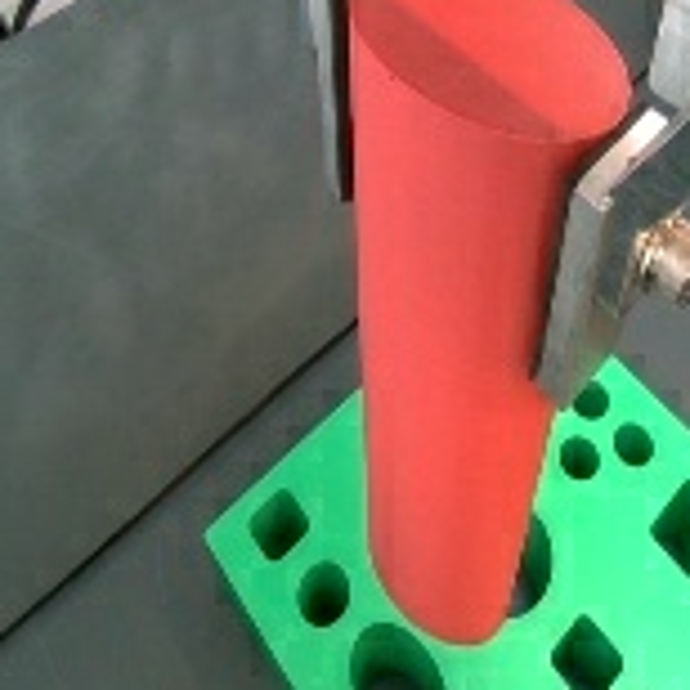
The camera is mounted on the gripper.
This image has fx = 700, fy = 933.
* **lens-to-point [324, 338] distance (centimetres):** 49.6
* **the tall smooth red-salmon peg at pixel [463, 311] depth (centimetres):** 14.1
* **measured depth of point [508, 477] (centimetres):** 17.3
* **viewer distance to point [427, 288] (centimetres):** 14.2
* **point [571, 633] distance from viewpoint (centimetres):** 34.2
* **more remote of point [24, 365] and point [374, 616]:** point [24, 365]
